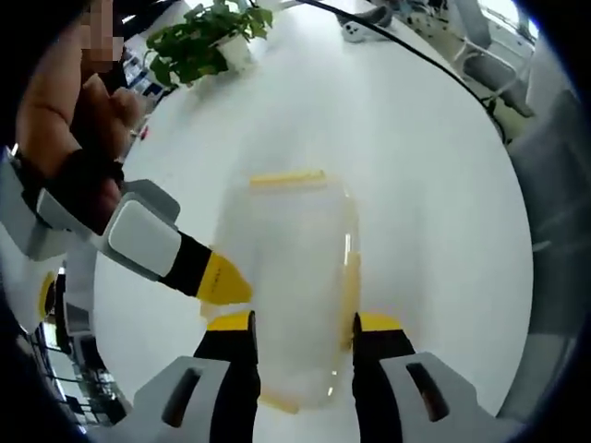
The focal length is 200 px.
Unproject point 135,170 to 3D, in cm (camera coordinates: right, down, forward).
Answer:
(-56.7, -17.8, 47.7)

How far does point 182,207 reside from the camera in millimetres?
293

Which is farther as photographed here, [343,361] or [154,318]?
[154,318]

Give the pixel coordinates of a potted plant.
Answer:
[208, 41]

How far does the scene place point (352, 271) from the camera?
0.178 metres

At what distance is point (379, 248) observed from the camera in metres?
0.176

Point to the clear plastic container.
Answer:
(286, 276)

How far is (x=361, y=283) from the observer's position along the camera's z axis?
6.75 inches

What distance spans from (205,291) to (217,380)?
0.040m

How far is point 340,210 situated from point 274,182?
0.090 meters

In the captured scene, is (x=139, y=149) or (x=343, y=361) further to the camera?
(x=139, y=149)

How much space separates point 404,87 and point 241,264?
356 millimetres

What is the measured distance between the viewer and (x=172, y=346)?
0.216 meters

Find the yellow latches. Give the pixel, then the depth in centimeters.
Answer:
[287,177], 23.4 centimeters

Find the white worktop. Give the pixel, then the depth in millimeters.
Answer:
(424,175), 181 millimeters

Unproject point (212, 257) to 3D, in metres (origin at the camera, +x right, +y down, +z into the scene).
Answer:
(-0.037, 0.015, 0.077)

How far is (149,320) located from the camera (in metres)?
0.248

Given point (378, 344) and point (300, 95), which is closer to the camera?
point (378, 344)

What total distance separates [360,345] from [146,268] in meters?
0.090

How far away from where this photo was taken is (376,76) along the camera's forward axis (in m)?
0.252

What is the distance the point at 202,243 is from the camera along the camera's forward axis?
0.819 feet
